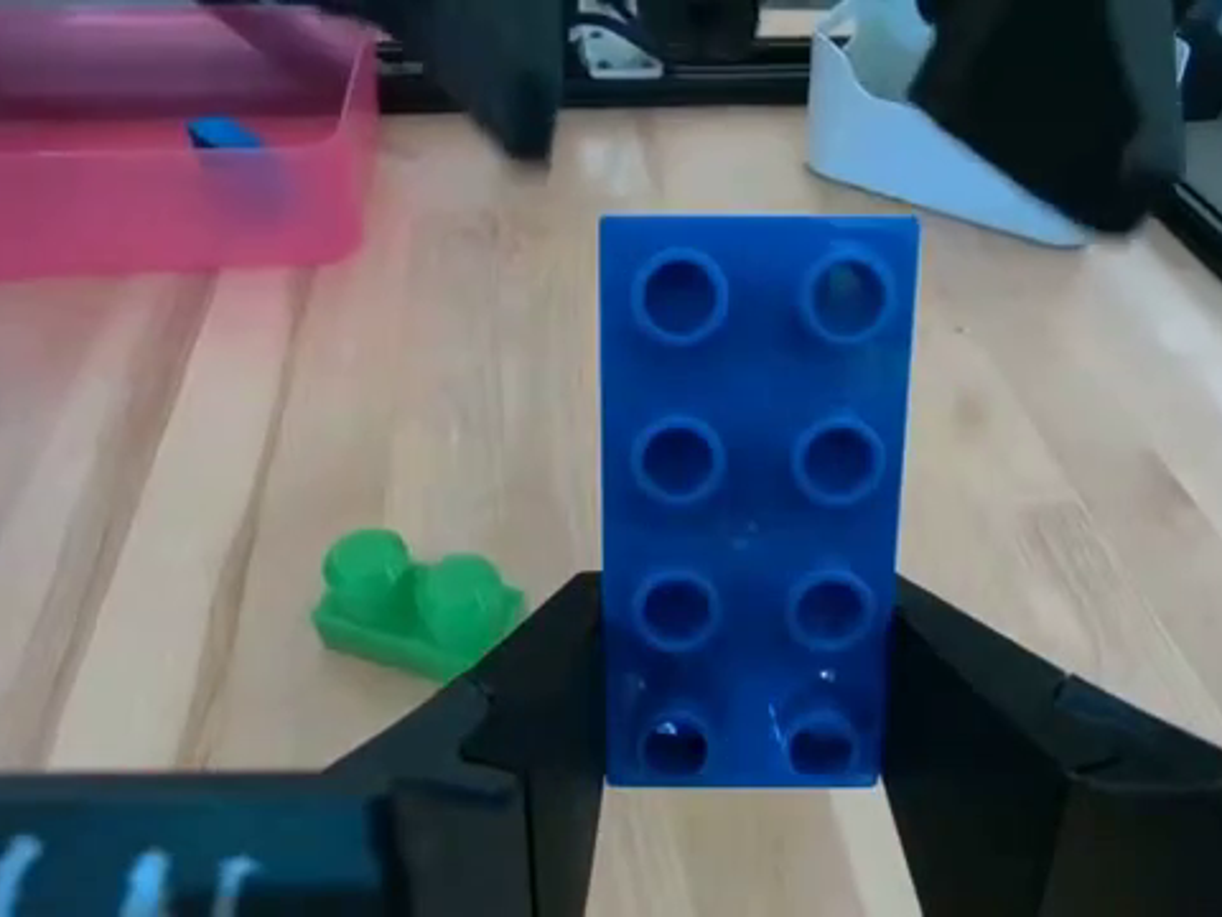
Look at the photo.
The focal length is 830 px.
Input: To keep the green block @ (411, 615) from colliding with the blue block @ (757, 304), which sideways direction in the image should it not be moved, right or left? Return JSON.
Output: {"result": "right"}
Input: In a pixel editor, which arrow, right or left, would you hold to drag a marker placed on the green block @ (411, 615) over to the blue block @ (757, 304)? Return JSON.
Output: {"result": "right"}
